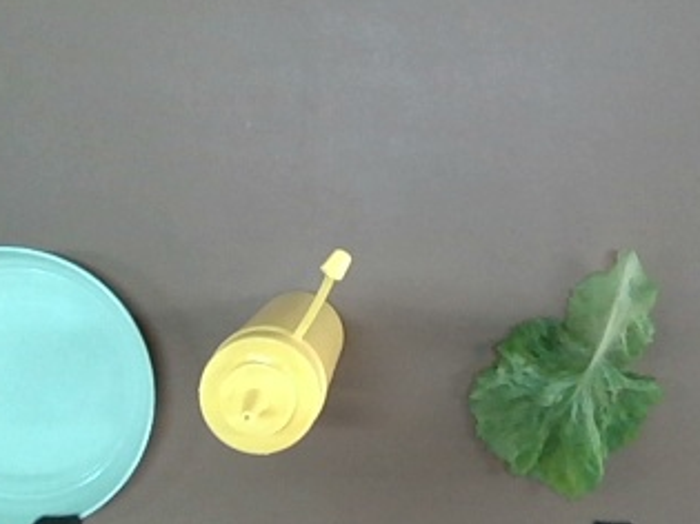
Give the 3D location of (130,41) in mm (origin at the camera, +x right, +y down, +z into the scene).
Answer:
(-149, -151, 591)

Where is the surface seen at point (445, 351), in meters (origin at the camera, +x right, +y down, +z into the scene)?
(0.067, 0.062, 0.600)

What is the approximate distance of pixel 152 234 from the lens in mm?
604

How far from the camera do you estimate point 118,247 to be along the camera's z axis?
0.61m

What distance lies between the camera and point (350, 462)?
2.008ft

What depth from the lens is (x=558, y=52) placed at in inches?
22.51

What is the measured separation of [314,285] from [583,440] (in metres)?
0.21

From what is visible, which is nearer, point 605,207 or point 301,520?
point 605,207

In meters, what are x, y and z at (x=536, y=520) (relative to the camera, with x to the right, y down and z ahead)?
(0.133, 0.183, 0.608)

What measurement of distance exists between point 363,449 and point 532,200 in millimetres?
210

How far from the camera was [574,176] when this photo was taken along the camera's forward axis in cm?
58.0

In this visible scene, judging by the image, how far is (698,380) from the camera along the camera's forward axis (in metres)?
0.59

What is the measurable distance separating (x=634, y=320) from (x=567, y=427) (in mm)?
86

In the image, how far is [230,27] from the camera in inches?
23.04

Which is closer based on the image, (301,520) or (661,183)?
(661,183)

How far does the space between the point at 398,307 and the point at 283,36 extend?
20.2cm

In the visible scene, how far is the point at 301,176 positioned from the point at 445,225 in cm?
10.5

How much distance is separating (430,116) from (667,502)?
320 mm

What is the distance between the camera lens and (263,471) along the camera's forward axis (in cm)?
61.7

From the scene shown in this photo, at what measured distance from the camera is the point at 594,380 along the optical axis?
576 millimetres
